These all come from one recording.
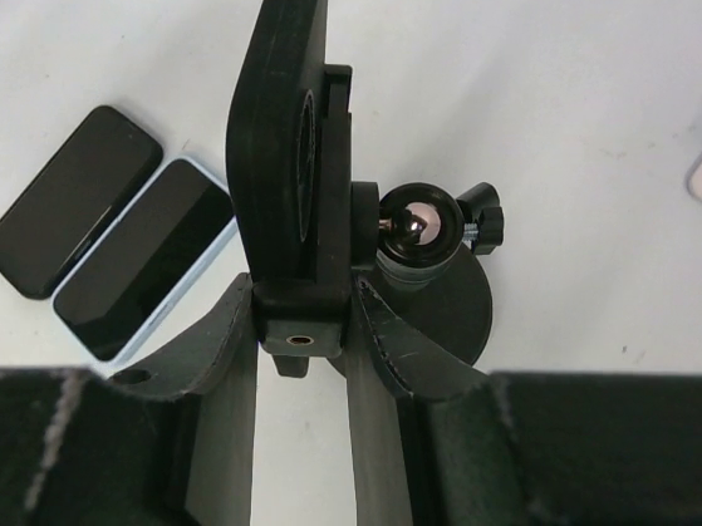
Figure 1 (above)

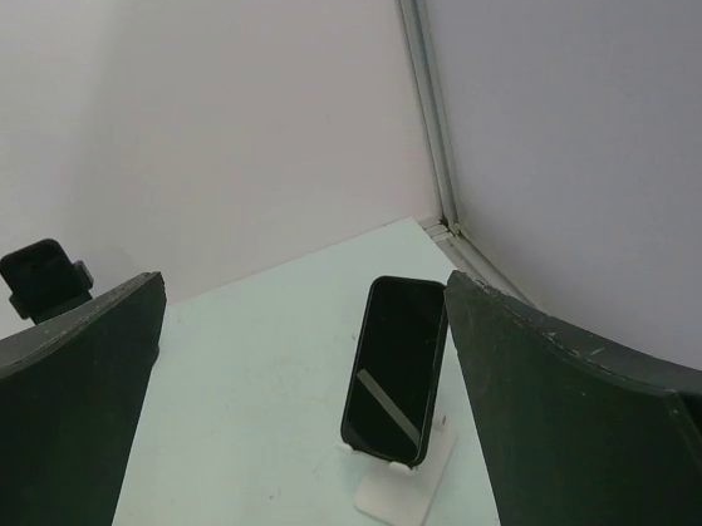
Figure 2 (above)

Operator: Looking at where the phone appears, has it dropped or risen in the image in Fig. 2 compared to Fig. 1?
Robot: dropped
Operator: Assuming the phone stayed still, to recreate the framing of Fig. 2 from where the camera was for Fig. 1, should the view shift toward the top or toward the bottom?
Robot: toward the top
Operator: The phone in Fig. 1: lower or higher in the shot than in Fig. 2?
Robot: higher
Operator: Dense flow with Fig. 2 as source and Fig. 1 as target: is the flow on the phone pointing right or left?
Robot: left
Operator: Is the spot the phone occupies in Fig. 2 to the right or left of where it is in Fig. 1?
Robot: right
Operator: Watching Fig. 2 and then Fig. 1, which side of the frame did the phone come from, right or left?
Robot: right
